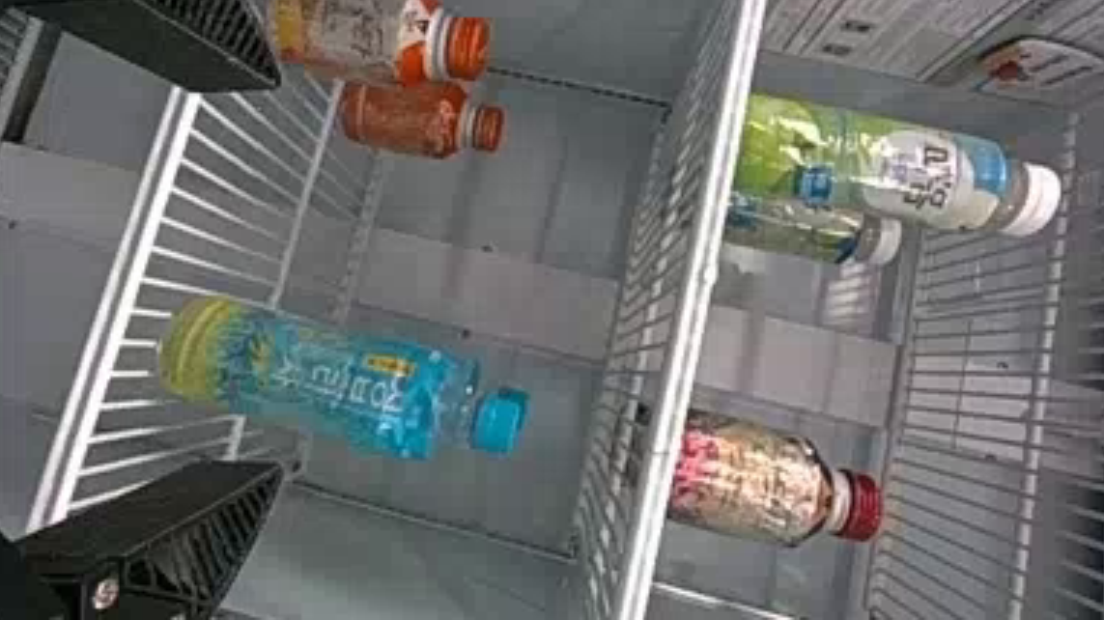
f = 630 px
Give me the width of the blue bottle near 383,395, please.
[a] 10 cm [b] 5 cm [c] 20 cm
[b] 5 cm
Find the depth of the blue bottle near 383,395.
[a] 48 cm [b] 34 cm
[b] 34 cm
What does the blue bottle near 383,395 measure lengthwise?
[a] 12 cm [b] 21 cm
[b] 21 cm
